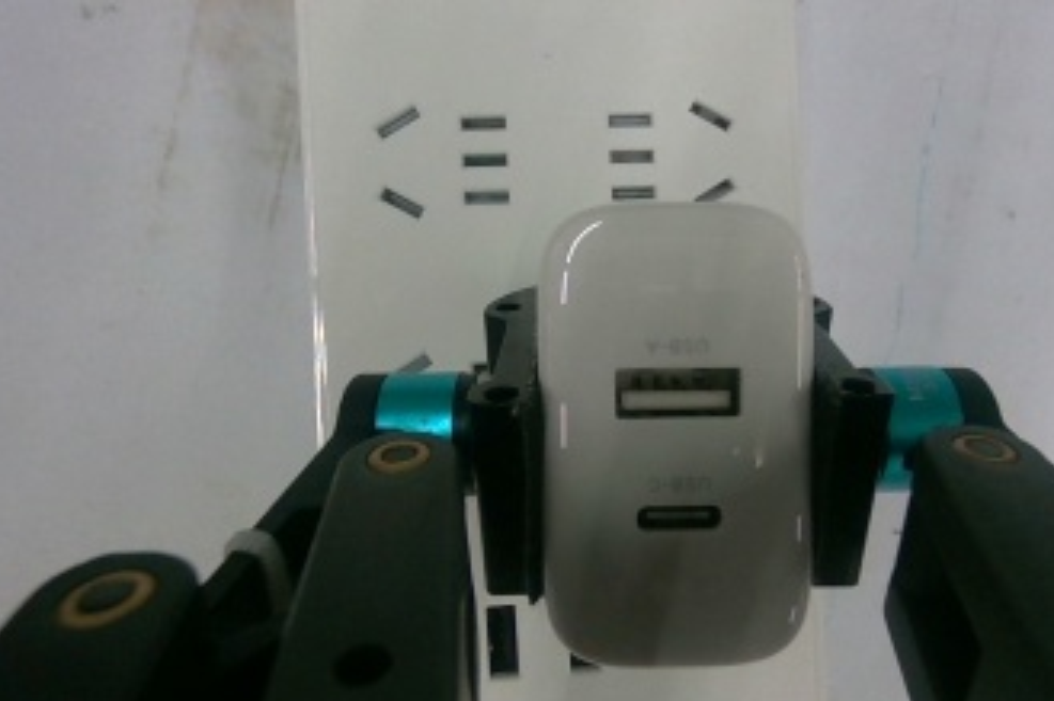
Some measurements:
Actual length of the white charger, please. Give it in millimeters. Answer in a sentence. Physically, the white charger is about 60 millimetres in length.
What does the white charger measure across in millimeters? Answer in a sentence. To grasp the white charger, the gripper must open about 33 millimetres.
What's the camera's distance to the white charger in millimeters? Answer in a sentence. Looking through the camera, the white charger is about 87 millimetres away.
